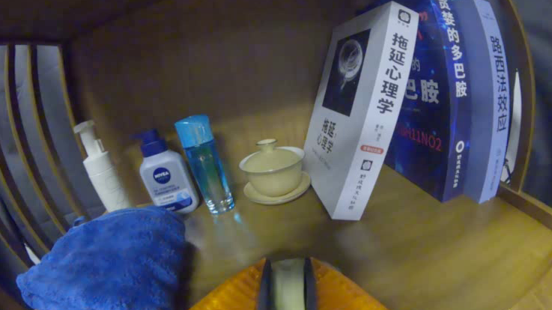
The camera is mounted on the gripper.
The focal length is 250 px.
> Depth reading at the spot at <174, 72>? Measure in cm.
32.0 centimetres
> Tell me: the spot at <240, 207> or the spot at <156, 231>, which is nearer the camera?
the spot at <156, 231>
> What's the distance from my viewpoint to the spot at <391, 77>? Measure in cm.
18.5 centimetres
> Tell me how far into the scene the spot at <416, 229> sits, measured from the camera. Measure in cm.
19.7 centimetres
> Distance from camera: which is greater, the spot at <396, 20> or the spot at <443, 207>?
the spot at <443, 207>
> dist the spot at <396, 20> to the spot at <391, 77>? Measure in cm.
6.4 centimetres
